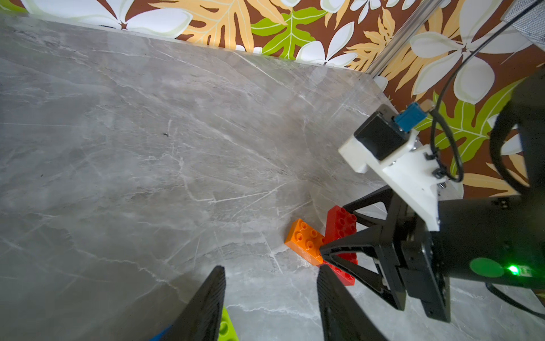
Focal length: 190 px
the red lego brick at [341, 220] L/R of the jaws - Right
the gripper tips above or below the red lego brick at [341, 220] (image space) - Below
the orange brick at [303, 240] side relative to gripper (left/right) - Right
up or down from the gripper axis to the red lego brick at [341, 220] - Down
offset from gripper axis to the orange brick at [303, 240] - Right by 4.1 cm, then down by 9.5 cm
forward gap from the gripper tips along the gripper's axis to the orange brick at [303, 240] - 11.2 cm
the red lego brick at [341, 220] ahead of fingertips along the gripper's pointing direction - 12.8 cm
